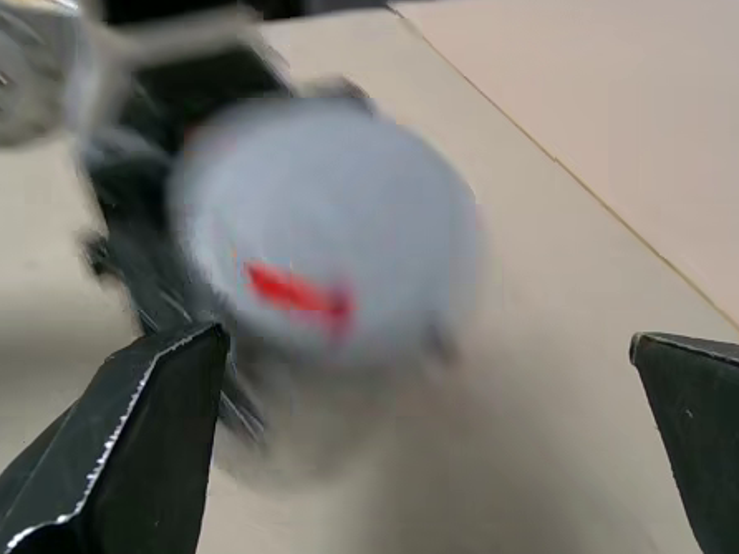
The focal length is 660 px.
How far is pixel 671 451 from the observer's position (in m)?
0.09

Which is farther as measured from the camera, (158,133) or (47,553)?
(158,133)

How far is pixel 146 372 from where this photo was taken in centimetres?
7.4

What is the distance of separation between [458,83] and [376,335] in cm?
49.0

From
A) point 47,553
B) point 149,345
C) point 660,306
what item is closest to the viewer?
point 47,553

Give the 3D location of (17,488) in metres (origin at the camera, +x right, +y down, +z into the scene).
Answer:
(-0.033, 0.020, 0.061)

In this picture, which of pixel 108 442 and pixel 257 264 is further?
pixel 257 264

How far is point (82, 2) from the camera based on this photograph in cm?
15.0

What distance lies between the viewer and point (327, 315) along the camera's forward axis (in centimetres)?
9.7

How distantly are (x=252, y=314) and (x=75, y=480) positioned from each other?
0.130 feet

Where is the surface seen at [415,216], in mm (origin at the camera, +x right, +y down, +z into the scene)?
(7, -9, 103)

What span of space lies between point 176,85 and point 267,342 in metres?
0.09

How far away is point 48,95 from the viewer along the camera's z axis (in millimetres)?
221

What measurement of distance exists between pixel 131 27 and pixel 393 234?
93 mm

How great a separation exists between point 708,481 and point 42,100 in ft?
0.73

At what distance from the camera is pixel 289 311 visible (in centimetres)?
9.6

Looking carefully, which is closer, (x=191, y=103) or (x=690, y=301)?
(x=191, y=103)

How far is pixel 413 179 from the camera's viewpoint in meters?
0.11

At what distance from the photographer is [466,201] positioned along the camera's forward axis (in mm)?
113

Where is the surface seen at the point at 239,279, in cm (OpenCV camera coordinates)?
(-1.9, 0.0, 9.7)

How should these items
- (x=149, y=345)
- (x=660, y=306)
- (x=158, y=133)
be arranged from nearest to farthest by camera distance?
(x=149, y=345)
(x=158, y=133)
(x=660, y=306)

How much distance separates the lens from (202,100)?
0.16 m

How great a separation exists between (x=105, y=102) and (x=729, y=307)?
0.31 m
